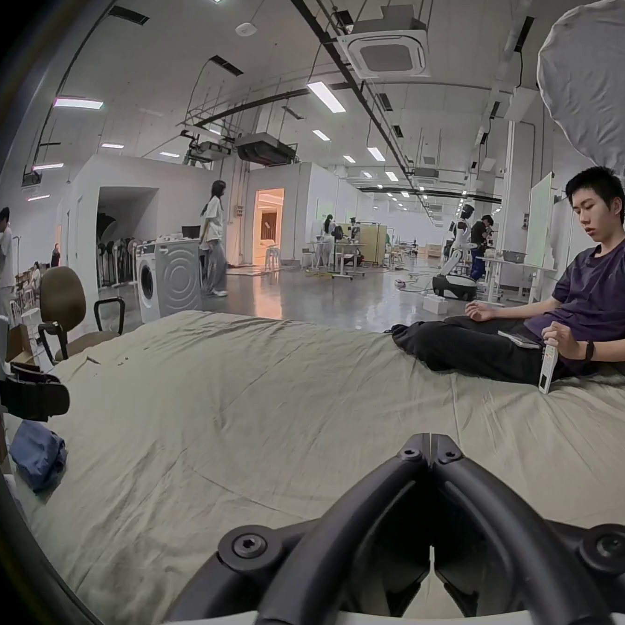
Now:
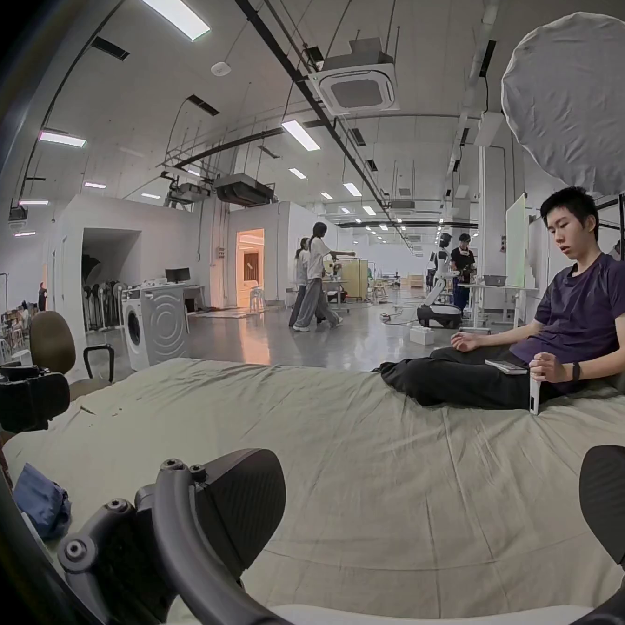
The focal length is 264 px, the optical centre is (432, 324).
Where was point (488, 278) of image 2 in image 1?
[507, 253]
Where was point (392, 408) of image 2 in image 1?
[401, 370]
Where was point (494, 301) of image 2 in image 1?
[511, 278]
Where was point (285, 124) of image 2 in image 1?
[311, 85]
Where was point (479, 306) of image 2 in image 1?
[495, 281]
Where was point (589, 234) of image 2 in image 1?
[615, 217]
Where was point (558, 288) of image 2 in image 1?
[579, 267]
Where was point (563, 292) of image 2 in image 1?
[584, 272]
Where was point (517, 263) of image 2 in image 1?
[538, 242]
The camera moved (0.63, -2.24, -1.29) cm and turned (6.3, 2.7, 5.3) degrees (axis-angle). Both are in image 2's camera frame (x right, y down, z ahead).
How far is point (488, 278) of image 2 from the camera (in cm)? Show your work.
In image 1: (507, 253)
Lens distortion: small
With the camera's turn undone = (507, 253) rotated by (-6.3, -2.7, -5.3) degrees = (487, 278)
Shift in x = 487 - 488 = -1 px, too small to triangulate
Depth by eye: about 387.4 cm
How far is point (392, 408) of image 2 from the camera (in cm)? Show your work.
In image 1: (401, 370)
Lens distortion: small
With the camera's turn undone = (401, 370) rotated by (-6.3, -2.7, -5.3) degrees = (393, 404)
Shift in y = 404 - 408 = -4 px, too small to triangulate
Depth by eye: about 69.6 cm
